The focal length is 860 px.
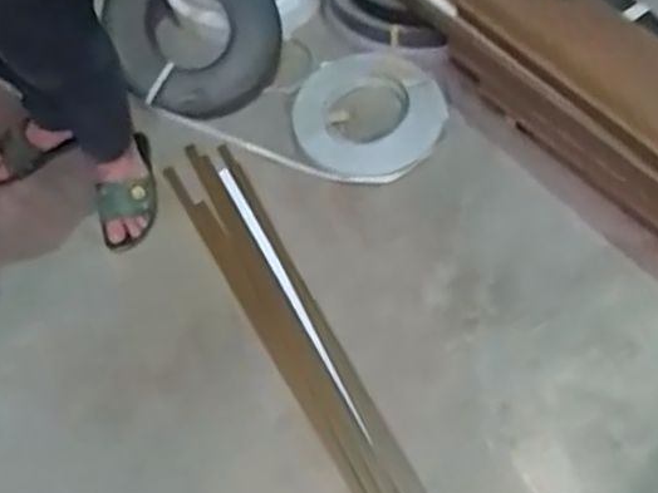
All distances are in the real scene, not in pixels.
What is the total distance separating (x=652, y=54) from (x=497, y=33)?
0.835 ft

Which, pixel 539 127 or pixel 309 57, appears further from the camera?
pixel 309 57

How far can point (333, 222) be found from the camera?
1558 mm

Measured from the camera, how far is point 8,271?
1.526m

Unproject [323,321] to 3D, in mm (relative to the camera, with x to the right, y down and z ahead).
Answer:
(-9, 132, 1502)

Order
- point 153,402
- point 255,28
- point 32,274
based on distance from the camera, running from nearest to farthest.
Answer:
1. point 153,402
2. point 32,274
3. point 255,28

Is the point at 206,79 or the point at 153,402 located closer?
the point at 153,402

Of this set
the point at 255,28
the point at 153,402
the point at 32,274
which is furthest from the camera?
the point at 255,28

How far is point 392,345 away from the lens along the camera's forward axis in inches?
57.65

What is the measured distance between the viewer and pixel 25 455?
1.341 m

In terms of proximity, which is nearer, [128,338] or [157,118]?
[128,338]

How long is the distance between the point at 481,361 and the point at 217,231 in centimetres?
52.2

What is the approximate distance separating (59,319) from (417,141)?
2.271 ft

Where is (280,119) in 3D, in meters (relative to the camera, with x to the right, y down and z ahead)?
(-0.089, -0.237, 1.632)

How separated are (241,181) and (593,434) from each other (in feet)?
2.520

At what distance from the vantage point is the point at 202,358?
54.78 inches

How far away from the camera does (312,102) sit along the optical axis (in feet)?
5.336

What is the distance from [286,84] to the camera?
164.1 cm

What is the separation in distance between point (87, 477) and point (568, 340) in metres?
0.790

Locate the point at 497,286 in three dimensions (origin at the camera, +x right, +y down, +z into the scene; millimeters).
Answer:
(283, 67, 1425)

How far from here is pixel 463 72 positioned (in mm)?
1560

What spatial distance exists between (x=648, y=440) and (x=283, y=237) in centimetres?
70.9

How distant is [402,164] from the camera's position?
5.108 ft
